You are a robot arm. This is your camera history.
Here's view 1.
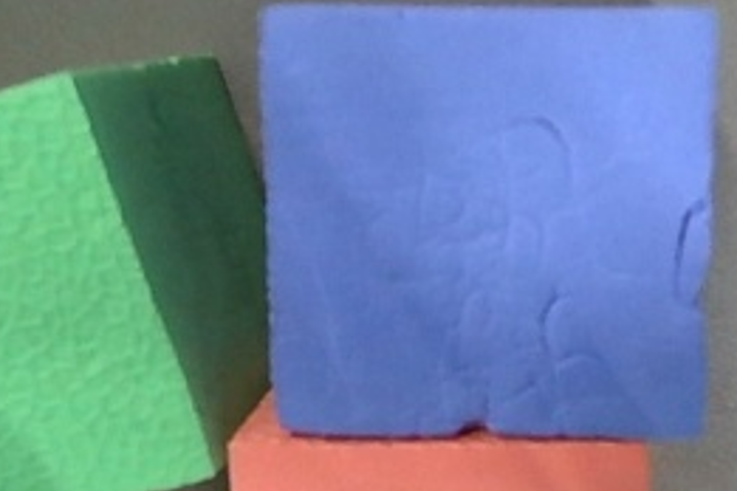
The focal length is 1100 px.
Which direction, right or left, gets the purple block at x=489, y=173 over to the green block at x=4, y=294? left
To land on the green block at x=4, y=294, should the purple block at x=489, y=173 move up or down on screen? down
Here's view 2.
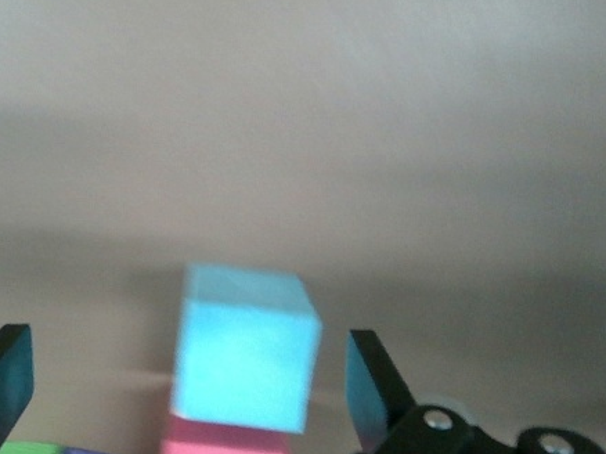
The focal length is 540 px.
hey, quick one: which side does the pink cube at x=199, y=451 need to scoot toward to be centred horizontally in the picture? right
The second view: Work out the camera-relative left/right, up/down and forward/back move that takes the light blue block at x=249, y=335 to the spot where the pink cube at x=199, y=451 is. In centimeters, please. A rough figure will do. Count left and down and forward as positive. (2, 6, 0)
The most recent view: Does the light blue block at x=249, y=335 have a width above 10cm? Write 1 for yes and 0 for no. 0
